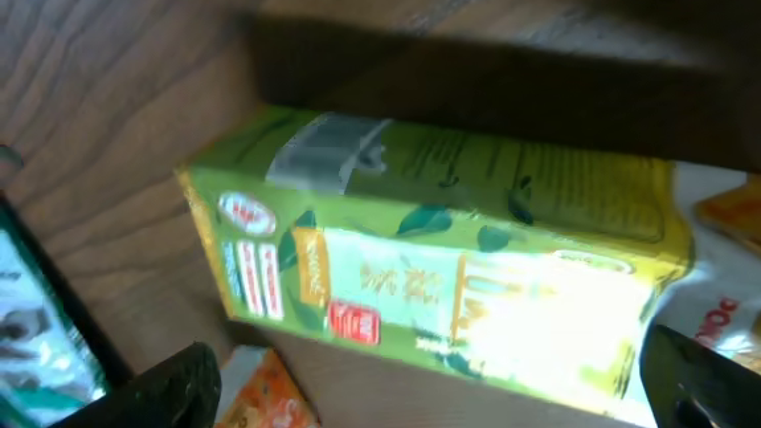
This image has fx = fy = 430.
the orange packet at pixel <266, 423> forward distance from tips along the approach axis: 7.1 centimetres.
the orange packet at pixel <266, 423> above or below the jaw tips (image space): Below.
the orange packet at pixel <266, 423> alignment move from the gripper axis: 7.3 centimetres to the left / 10.3 centimetres down.
